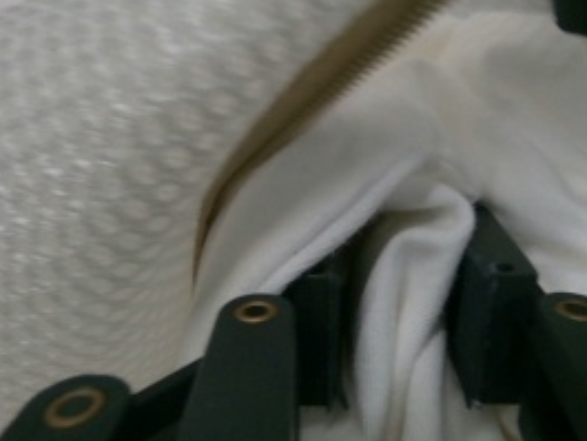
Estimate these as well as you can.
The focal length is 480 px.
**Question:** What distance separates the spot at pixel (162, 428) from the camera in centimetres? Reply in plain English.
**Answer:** Estimated at 6.6 cm.

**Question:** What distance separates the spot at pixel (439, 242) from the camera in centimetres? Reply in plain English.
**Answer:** Estimated at 8.1 cm.

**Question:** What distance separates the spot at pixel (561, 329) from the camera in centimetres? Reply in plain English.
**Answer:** Estimated at 6.3 cm.

